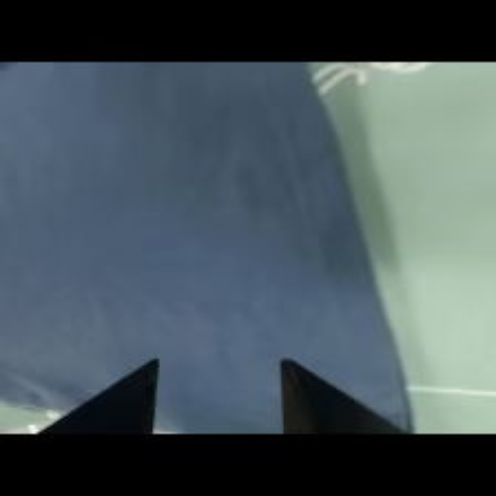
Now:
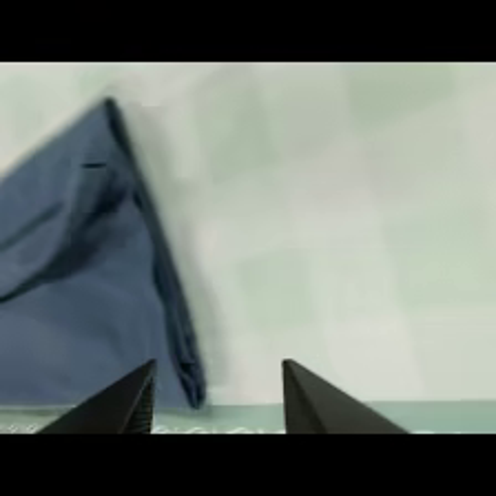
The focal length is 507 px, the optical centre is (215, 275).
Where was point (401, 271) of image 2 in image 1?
out of view
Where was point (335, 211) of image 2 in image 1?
out of view
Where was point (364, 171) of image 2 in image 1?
out of view
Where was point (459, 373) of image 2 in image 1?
out of view
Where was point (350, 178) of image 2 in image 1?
out of view
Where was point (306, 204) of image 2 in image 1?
out of view
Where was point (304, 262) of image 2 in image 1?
out of view
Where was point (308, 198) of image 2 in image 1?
out of view
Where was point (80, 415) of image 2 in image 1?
on the gripper
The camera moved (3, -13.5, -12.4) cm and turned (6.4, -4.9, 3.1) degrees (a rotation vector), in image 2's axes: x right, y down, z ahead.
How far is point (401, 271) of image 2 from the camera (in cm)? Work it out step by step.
Match in image 1: out of view, so can't triangulate
Depth ≈ 22.3 cm
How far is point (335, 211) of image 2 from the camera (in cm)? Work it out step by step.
Match in image 1: out of view, so can't triangulate
Depth ≈ 23.4 cm
